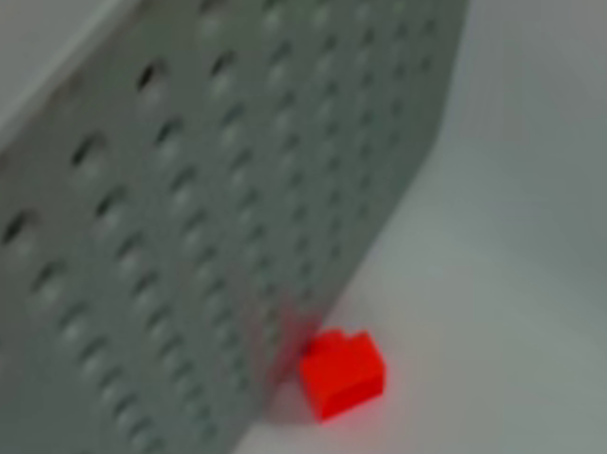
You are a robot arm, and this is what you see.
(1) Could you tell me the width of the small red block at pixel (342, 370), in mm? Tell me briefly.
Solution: To fit around the small red block at pixel (342, 370), the fingers should spread 16mm.
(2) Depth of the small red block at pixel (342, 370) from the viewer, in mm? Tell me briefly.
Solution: The small red block at pixel (342, 370) lies at roughly 222mm from the camera.
